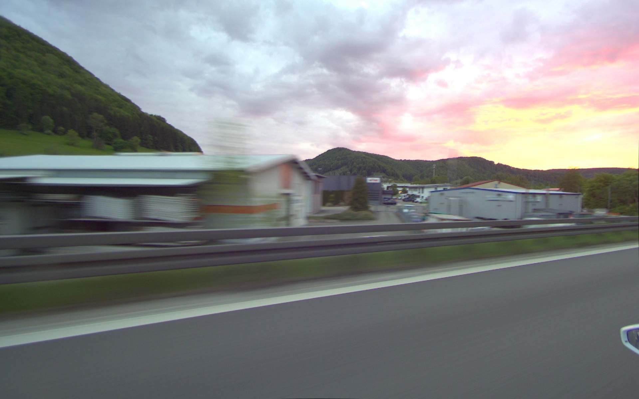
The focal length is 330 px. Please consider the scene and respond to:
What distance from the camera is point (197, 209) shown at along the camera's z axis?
23.2 meters

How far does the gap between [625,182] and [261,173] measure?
3599 inches

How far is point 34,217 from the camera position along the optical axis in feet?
80.0

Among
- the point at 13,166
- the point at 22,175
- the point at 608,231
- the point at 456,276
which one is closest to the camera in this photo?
the point at 456,276

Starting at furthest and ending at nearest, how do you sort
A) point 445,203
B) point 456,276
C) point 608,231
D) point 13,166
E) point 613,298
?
point 445,203 → point 13,166 → point 608,231 → point 456,276 → point 613,298

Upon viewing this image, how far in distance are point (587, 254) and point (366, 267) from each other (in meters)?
7.47

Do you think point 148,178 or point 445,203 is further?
point 445,203

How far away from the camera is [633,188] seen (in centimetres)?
7439

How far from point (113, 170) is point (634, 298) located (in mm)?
28513

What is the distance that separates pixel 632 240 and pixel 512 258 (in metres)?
8.84

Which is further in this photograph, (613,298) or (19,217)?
(19,217)

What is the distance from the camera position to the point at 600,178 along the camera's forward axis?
79.0 m

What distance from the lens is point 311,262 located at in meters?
6.64

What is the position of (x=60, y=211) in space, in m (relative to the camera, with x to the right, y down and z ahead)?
(-18.85, 0.69, 23.65)

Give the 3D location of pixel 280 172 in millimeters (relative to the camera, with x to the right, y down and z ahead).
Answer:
(-4215, -2859, 33060)

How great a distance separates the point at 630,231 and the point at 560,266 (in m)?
10.4

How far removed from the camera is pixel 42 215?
82.0 ft

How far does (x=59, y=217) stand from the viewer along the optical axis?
26.3 meters

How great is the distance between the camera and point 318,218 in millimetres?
54931

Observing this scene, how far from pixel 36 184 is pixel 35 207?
3.44 m

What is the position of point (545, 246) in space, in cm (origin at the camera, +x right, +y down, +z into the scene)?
(719, 136, 1051)

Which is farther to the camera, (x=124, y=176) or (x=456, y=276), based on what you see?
(x=124, y=176)

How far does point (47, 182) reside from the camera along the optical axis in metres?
22.8
